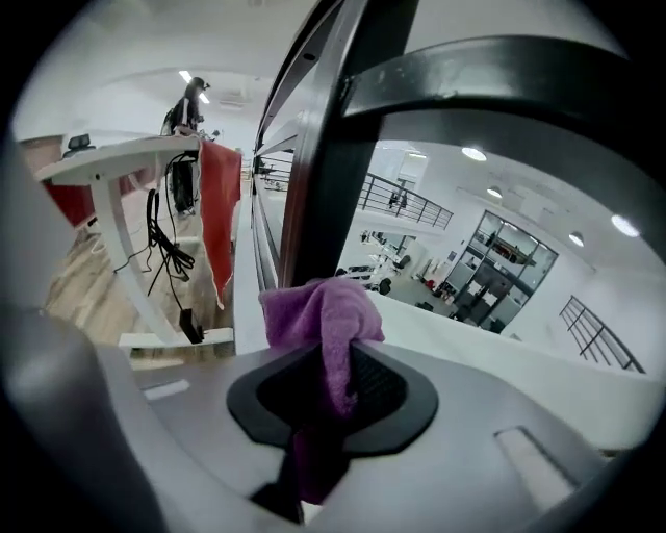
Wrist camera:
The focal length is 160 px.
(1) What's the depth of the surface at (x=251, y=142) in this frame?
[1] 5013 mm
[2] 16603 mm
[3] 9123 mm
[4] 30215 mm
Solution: 1
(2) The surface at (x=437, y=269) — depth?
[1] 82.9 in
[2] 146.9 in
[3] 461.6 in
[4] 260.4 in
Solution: 4
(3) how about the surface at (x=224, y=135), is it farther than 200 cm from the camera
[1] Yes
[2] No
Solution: 1
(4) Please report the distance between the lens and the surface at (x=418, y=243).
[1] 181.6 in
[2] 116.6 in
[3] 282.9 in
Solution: 3
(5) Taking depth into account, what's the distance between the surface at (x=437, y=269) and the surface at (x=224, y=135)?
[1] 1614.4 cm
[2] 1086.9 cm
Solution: 2
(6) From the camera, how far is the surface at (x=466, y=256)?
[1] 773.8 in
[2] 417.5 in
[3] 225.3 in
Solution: 3
